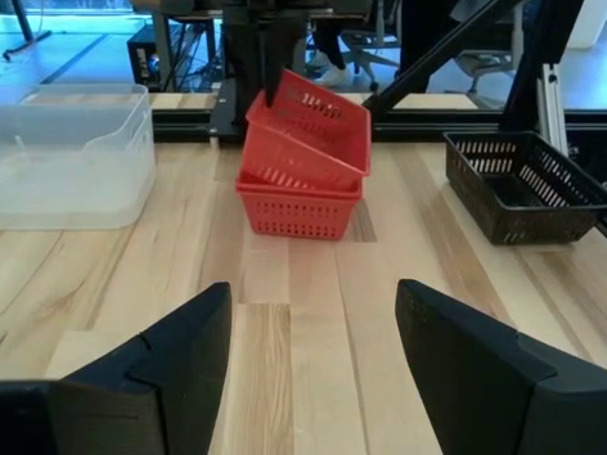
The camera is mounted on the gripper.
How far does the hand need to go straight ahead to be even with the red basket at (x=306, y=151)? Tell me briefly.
The gripper's remaining advance to be level with the red basket at (x=306, y=151) is 0.25m.
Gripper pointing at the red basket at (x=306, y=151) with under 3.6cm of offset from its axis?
Yes
